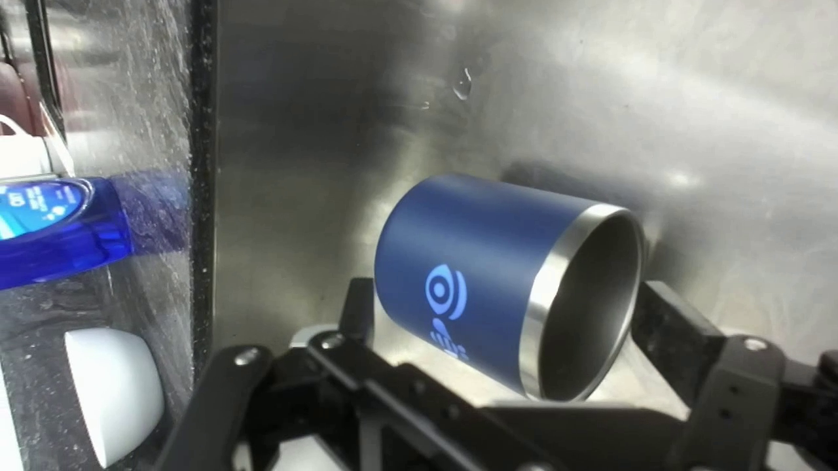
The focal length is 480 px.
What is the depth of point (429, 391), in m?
0.09
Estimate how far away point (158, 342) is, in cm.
40.9
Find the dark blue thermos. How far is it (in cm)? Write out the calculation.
Location: (472, 267)
Edge pixels: (485, 374), (525, 187)
Size in pixels = √((525 − 485)² + (374 − 187)²) = 191 px
Actual size ≈ 9.1 cm
Depth = focal length × actual size ÷ size in pixels = 480 × 9.1 ÷ 191 = 22.9 cm
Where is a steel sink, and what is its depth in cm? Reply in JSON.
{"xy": [294, 131], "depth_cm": 29.9}
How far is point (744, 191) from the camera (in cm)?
20.2
